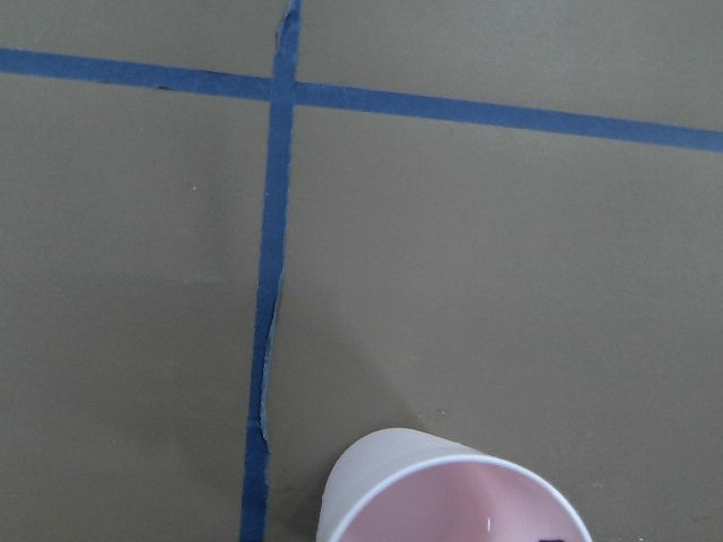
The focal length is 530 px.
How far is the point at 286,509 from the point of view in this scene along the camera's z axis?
20.8 cm

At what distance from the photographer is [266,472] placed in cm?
20.7

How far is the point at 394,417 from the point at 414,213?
8.5 centimetres

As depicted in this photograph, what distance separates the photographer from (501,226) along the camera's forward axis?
0.229m

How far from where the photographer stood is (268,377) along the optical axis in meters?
0.210

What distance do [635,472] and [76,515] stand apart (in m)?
0.230

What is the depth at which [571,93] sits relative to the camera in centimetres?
23.8

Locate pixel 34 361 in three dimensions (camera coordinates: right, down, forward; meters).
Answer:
(-0.124, 0.033, 0.199)

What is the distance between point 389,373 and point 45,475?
0.447 ft

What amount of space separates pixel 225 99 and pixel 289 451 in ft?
0.476

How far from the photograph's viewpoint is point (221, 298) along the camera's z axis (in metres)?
0.210

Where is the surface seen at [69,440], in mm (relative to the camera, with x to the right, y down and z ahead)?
(-111, 63, 199)

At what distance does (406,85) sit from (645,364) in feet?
0.533

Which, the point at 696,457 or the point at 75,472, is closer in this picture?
the point at 75,472

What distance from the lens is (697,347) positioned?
23.8 cm

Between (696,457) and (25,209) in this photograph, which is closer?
(25,209)

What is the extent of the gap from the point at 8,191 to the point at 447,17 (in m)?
0.195

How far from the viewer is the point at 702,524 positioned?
0.232 meters

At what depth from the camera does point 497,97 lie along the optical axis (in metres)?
0.233

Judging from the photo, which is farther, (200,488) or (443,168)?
(443,168)

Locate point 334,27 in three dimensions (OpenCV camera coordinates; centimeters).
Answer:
(-1.2, -10.6, 22.5)
